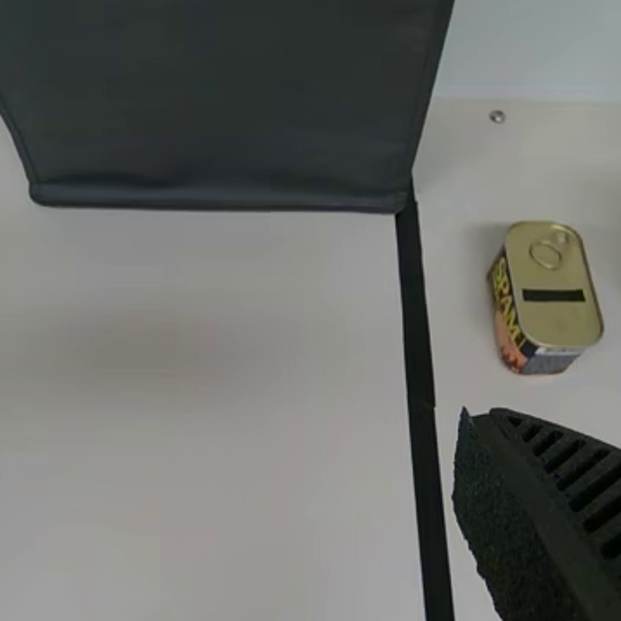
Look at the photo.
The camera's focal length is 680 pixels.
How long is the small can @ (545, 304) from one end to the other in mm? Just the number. 110
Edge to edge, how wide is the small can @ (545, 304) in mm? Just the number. 65
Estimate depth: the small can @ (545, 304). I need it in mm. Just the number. 457
